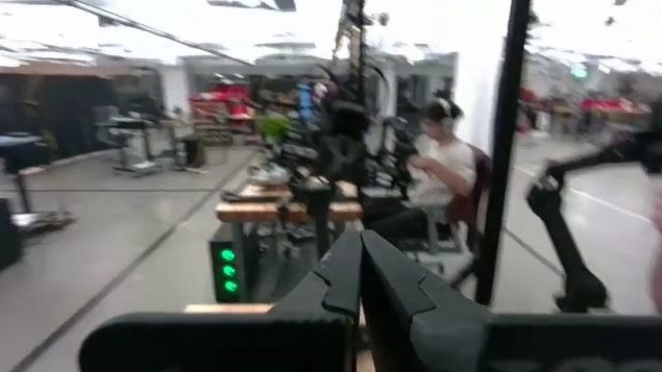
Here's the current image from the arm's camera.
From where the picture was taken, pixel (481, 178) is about 6.7 feet away.
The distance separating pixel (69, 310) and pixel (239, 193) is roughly 5.1 feet.
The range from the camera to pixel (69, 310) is 7.8 feet.
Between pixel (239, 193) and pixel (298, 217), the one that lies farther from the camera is pixel (239, 193).
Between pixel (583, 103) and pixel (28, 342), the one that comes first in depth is pixel (28, 342).
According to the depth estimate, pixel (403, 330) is 0.2 feet from the camera.
